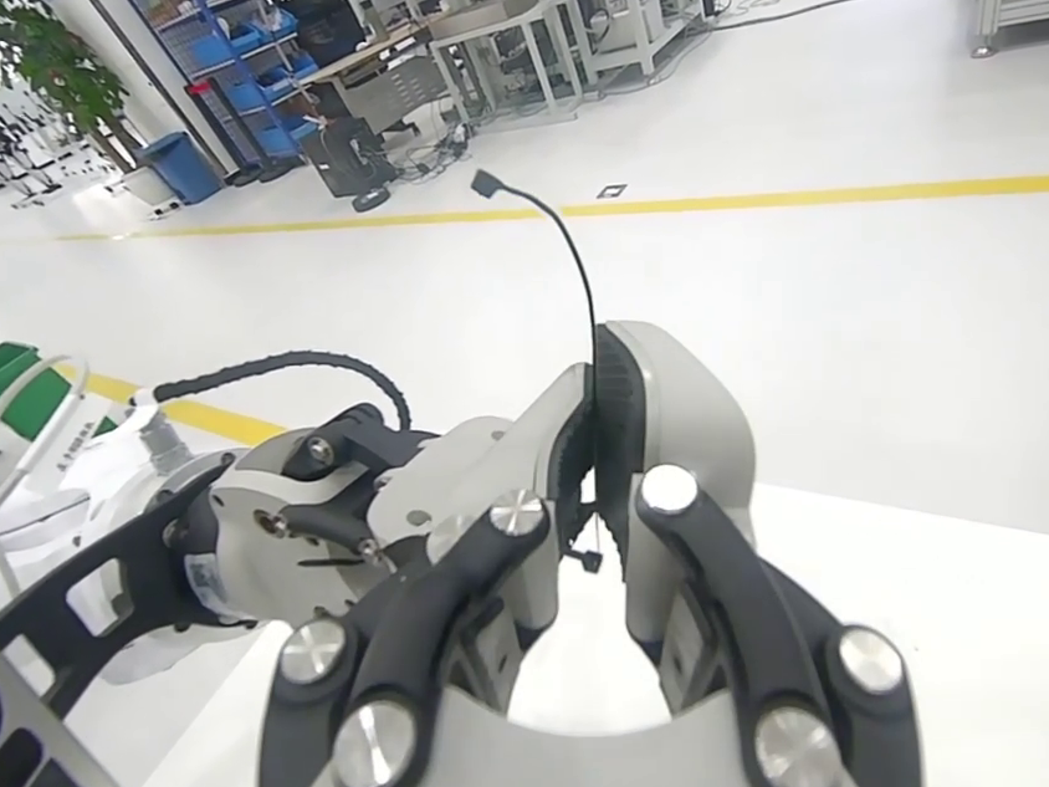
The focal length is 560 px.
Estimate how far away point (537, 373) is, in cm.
181.1
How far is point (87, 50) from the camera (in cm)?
481.3
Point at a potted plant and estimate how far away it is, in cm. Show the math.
Location: (10, 19)
Edge pixels: (30, 86), (80, 38)
Size in the image = √((80 − 30)² + (86 − 38)²) = 69 px
True size ≈ 58.9 cm
Depth = focal length × true size / size in the image = 560 × 58.9 / 69 = 478.0 cm
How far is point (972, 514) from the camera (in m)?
1.067
